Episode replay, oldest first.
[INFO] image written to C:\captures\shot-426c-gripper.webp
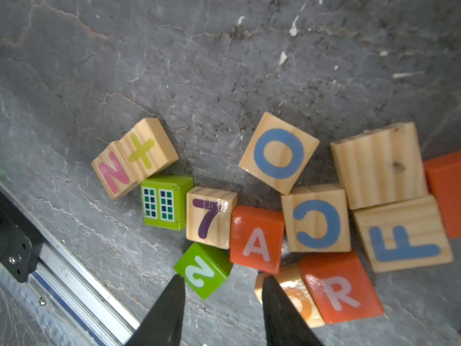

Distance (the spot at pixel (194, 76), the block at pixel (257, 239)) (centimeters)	10
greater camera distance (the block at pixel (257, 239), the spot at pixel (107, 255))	spot at pixel (107, 255)
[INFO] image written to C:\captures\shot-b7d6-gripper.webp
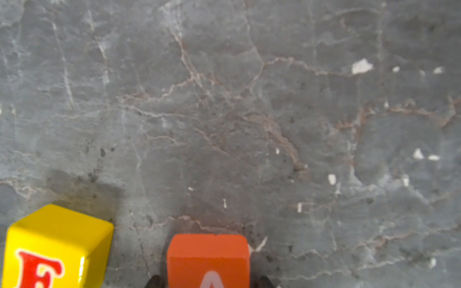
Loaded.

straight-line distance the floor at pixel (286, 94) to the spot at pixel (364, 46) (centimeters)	3
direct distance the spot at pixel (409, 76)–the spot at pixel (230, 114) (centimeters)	6
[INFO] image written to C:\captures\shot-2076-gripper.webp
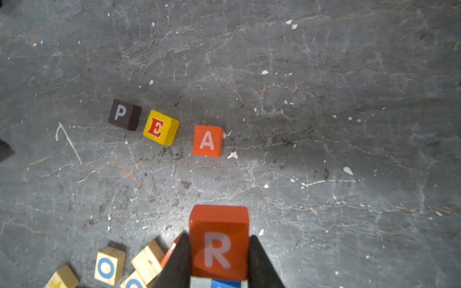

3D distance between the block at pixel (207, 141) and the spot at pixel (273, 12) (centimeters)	15
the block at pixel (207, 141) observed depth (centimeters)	18
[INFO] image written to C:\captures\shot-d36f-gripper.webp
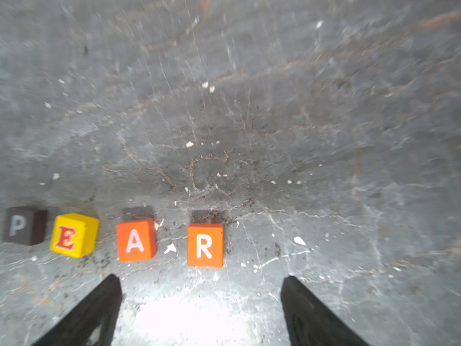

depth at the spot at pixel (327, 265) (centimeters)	17
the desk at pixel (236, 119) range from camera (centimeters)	18
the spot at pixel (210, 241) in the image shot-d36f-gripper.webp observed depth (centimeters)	15
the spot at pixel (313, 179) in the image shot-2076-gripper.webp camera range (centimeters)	18
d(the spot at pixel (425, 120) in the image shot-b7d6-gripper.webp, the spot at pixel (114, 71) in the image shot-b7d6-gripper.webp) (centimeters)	11
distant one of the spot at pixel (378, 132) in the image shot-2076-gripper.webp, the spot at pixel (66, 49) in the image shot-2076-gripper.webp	spot at pixel (66, 49) in the image shot-2076-gripper.webp
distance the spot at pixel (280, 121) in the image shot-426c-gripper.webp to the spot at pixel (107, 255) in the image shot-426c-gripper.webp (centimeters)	18
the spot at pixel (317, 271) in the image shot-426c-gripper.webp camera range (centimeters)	10
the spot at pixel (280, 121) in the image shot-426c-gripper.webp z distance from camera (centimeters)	9
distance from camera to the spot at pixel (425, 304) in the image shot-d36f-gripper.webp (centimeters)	17
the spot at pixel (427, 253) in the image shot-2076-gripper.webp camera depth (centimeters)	16
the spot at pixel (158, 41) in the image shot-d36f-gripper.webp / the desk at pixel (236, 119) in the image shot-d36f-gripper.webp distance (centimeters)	10
